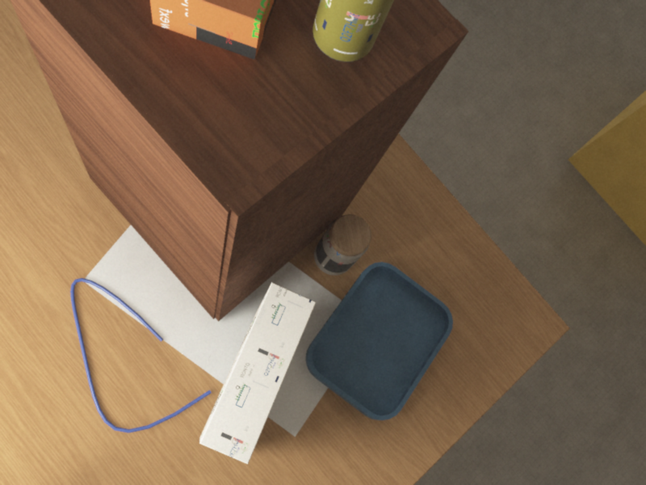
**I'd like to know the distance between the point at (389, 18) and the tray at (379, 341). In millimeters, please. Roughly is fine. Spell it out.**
six hundred ten millimetres

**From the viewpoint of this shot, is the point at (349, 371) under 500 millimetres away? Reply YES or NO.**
NO

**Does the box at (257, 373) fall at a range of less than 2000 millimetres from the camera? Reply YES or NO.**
YES

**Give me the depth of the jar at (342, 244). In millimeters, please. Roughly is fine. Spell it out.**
nine hundred seventy-one millimetres

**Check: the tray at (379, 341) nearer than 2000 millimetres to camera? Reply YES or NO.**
YES

